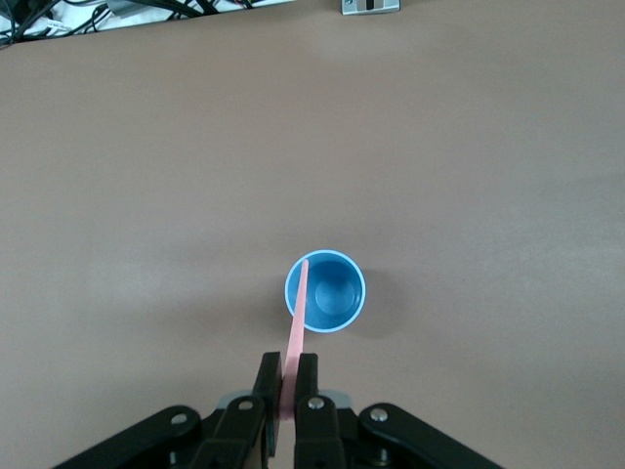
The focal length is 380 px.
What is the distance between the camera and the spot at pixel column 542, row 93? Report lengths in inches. It's about 18.8 in away.
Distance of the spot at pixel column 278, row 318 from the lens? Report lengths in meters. The spot at pixel column 278, row 318 sits about 0.475 m away.
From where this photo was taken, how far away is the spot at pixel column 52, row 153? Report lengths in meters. The depth is 0.585 m.
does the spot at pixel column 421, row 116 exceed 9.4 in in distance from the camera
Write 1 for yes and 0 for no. 1
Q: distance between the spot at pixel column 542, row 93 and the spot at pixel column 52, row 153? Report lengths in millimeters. 712 mm or so.
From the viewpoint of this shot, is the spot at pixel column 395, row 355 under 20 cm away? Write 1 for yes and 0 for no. 0
